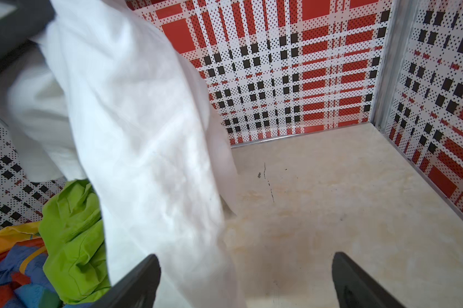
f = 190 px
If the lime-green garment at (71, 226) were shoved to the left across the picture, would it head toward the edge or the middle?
the edge

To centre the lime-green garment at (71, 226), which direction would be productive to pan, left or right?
left

